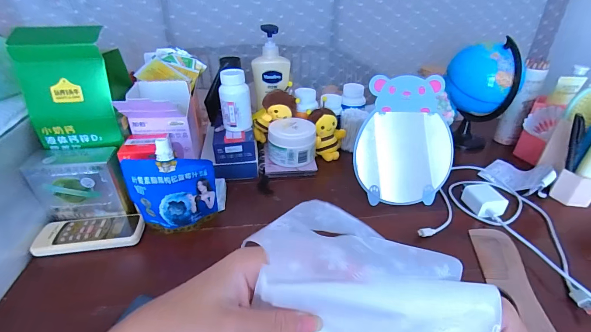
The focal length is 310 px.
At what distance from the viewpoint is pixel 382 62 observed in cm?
77.0

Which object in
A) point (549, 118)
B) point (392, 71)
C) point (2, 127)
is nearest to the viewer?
point (2, 127)

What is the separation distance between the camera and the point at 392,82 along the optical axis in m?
0.474

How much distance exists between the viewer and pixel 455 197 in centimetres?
51.5

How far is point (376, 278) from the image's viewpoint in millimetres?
168

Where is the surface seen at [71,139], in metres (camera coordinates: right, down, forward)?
(-0.317, -0.037, 0.438)

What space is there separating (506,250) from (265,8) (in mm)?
620

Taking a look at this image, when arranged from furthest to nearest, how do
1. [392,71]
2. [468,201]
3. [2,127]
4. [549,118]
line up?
[392,71]
[549,118]
[468,201]
[2,127]

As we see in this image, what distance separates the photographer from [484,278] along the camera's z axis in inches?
15.21

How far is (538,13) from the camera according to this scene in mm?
770

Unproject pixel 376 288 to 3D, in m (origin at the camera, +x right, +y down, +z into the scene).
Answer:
(0.044, 0.066, 0.168)

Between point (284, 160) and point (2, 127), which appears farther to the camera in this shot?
point (284, 160)

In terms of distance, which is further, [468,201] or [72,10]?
[72,10]

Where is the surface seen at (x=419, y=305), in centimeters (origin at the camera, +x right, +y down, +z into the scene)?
(7.0, 7.8, 17.4)

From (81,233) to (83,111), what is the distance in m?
0.168

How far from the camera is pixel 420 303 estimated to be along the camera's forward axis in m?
0.174

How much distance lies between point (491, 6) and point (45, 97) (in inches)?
35.61

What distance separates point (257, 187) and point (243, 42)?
0.359 m

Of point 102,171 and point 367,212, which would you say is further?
point 367,212

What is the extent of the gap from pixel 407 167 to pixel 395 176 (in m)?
0.024

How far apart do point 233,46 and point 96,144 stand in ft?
1.208

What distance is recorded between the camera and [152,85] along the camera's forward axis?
0.515 m

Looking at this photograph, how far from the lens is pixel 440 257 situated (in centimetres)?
19.7
